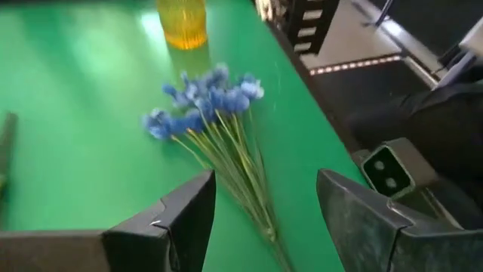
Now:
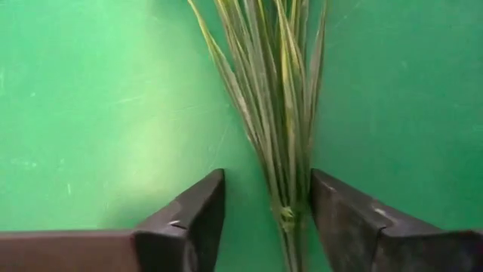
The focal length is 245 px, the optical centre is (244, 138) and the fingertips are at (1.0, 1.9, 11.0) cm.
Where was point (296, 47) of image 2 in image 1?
[248, 157]
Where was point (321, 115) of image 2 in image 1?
[273, 191]
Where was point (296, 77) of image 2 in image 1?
[251, 168]
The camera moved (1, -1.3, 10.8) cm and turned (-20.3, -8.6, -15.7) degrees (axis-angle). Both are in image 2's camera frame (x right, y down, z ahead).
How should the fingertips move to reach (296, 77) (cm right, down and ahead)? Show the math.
Match in image 1: (251, 168)
Lens distortion: too large to triangulate
Estimated depth ≈ 11.5 cm
Right of the camera = (x - centre x) · depth / focal length = (296 - 244) · 11.5 / 245 = 2.4 cm
Down from the camera = (y - centre y) · depth / focal length = (77 - 138) · 11.5 / 245 = -2.9 cm
From the fingertips = (right, down, depth) - fingertips = (2.4, -2.9, 11.5) - (1.0, 1.9, 11.0) = (1.4, -4.8, 0.5) cm
Between the fingers? no
